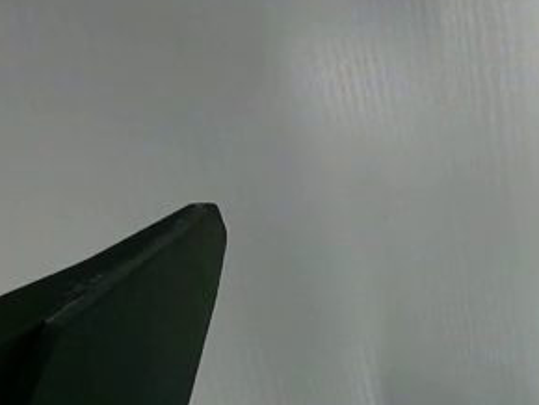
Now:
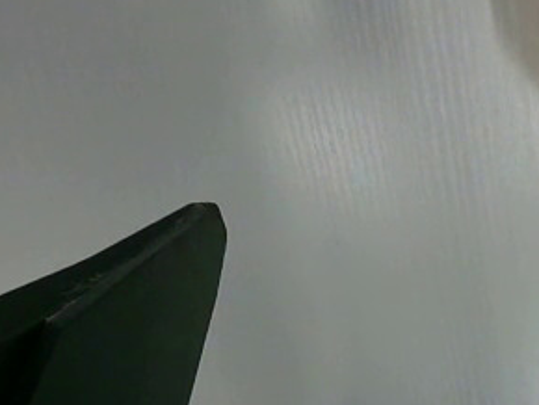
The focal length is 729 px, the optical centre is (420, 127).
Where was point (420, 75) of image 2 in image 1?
[482, 47]
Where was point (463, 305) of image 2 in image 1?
[511, 282]
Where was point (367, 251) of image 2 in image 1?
[416, 226]
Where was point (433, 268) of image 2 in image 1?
[483, 244]
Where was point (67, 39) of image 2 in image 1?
[113, 1]
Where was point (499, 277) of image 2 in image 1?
out of view
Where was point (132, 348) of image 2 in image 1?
on the gripper
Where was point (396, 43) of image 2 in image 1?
[458, 13]
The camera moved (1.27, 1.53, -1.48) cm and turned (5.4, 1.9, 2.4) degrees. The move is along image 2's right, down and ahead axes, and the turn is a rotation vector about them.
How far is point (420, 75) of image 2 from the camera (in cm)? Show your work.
Match in image 1: (482, 47)
Lens distortion: small
Corrected for the turn = (482, 47) rotated by (-5.4, -1.9, -2.4) degrees = (455, 114)
Disparity in y = 114 - 75 = 39 px
Pixels from centre = 114 - 127 = -13 px
Depth = (focal length · move down - pixels from centre · move ahead) / disparity = (729 · 1.53 - (-13) · (-1.48)) / 39 = (1115.37 - 19.24) / 39 = 1096.13 / 39 = 28.1 cm
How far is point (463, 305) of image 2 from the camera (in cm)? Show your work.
Match in image 1: (511, 282)
Lens distortion: small
Corrected for the turn = (511, 282) rotated by (-5.4, -1.9, -2.4) degrees = (496, 351)
Disparity in y = 351 - 305 = 46 px
Pixels from centre = 351 - 127 = 224 px
Depth = (focal length · move down - pixels from centre · move ahead) / disparity = (729 · 1.53 - 224 · (-1.48)) / 46 = (1115.37 - (-331.52)) / 46 = 1446.89 / 46 = 31.5 cm
